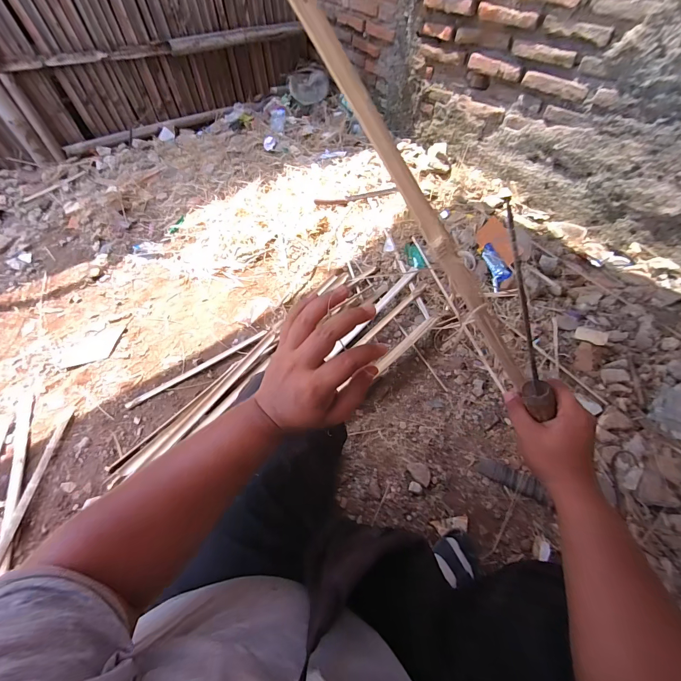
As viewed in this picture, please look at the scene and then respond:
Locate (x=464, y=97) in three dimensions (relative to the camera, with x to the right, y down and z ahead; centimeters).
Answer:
(52.4, -102.5, 138.1)

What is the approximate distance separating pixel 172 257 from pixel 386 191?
89.0 cm

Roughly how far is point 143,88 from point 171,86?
0.132 meters

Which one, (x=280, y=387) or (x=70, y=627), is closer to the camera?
(x=70, y=627)

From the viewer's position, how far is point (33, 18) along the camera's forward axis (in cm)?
127.1

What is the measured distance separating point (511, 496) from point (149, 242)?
1.504 metres

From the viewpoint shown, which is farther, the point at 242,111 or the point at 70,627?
the point at 242,111

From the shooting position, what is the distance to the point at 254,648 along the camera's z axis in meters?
0.254

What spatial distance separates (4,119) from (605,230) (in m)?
2.459

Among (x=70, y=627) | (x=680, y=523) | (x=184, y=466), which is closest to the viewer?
(x=70, y=627)

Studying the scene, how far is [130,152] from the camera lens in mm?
1585

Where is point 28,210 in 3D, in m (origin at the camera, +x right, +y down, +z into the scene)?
(-1.314, -0.549, 1.381)

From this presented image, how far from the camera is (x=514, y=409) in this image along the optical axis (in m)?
0.398

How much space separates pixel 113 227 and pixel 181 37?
39.59 inches

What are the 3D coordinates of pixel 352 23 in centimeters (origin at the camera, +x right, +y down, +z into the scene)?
(5.8, -155.1, 160.3)

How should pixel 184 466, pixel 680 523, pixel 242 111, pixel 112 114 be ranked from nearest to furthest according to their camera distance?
pixel 184 466 → pixel 680 523 → pixel 112 114 → pixel 242 111

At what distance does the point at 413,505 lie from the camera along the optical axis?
785 mm

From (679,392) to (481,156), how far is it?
3.725 ft

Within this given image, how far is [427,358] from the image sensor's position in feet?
3.304

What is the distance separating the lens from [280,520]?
0.409 metres

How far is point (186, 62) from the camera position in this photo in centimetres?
160.5

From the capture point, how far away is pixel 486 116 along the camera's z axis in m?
1.351
